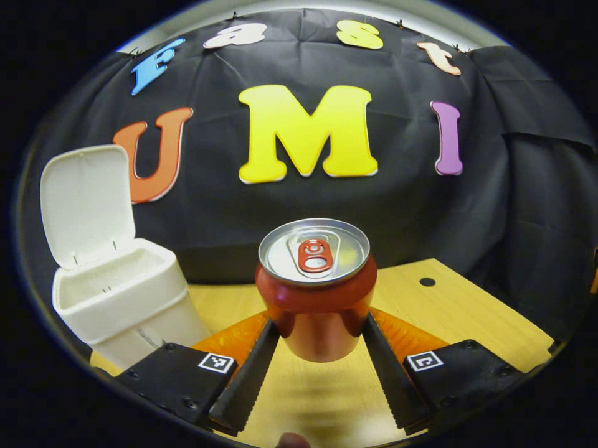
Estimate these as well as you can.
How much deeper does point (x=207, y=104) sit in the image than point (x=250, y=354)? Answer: approximately 12.5 inches
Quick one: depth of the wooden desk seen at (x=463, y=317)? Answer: approximately 11.5 inches
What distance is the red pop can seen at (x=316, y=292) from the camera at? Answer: approximately 3.0 inches
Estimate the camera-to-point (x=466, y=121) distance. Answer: approximately 16.4 inches
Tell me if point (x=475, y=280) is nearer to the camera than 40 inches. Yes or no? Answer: yes
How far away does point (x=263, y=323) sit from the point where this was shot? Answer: approximately 4.6 inches
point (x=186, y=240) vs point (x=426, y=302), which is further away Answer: point (x=186, y=240)
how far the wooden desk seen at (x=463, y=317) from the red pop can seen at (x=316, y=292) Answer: approximately 18.8 inches
